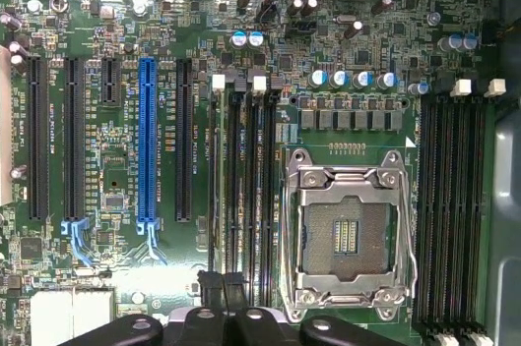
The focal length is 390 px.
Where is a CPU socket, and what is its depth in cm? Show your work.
Position in the image: (346, 242)
Edge pixels: (348, 166), (348, 306)
Size in pixels = 306 - 166 = 140 px
Actual size ~ 8.3 cm
Distance from the camera = focal length * actual size / size in pixels = 390 * 8.3 / 140 = 23.1 cm
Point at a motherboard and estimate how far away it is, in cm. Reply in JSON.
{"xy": [177, 134], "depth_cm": 22.1}
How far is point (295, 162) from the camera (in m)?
0.23
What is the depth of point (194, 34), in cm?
22.1
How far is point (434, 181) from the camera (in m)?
0.23
